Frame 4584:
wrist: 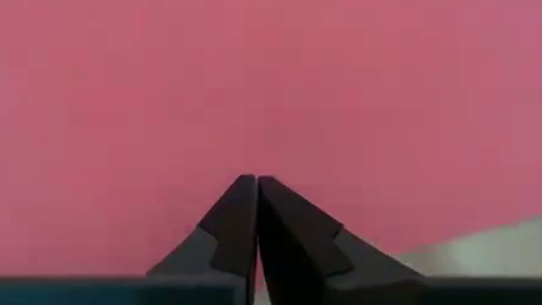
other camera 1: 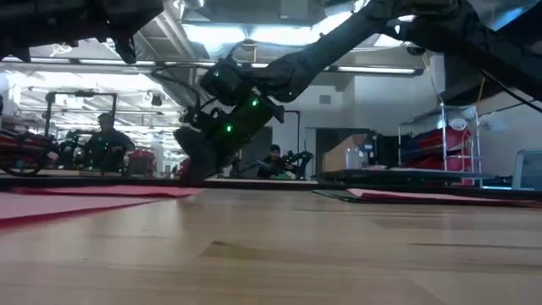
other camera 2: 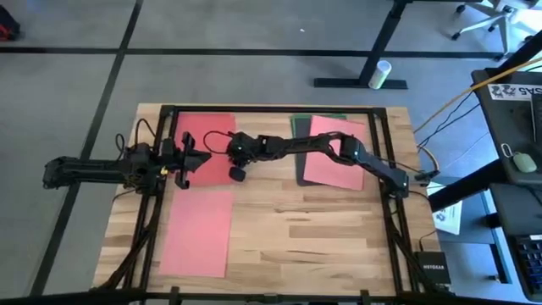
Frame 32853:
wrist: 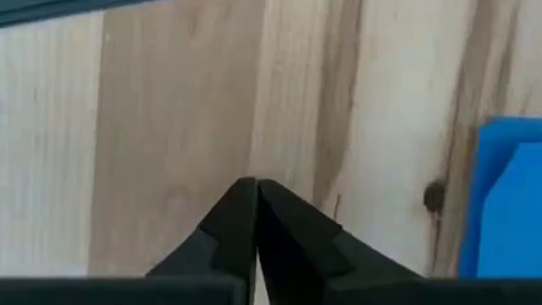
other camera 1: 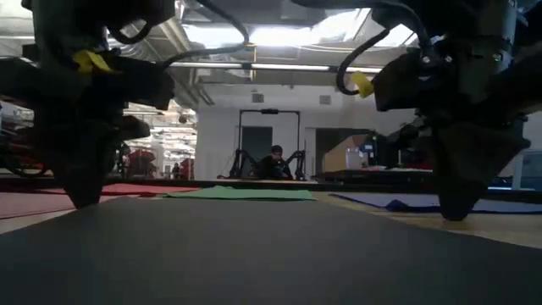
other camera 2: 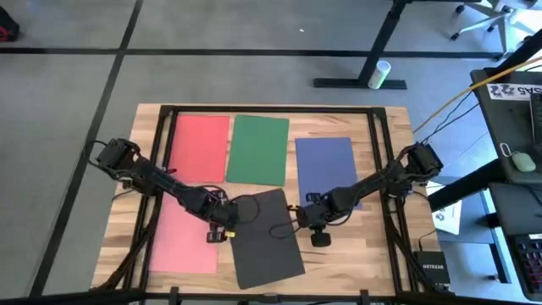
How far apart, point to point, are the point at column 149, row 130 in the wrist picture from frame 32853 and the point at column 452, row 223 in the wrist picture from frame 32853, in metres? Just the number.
0.08

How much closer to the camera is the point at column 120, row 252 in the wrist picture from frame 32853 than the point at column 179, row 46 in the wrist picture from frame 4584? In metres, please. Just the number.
0.02

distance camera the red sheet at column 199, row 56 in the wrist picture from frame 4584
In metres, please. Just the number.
0.13

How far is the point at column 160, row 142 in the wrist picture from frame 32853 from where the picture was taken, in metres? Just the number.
0.11

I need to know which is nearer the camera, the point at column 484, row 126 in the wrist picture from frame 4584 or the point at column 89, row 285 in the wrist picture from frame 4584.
point at column 89, row 285 in the wrist picture from frame 4584

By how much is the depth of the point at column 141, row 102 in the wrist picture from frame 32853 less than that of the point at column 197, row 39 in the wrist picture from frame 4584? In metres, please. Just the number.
0.03

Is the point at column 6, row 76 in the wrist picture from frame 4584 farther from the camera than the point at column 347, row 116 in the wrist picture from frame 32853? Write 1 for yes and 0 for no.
1

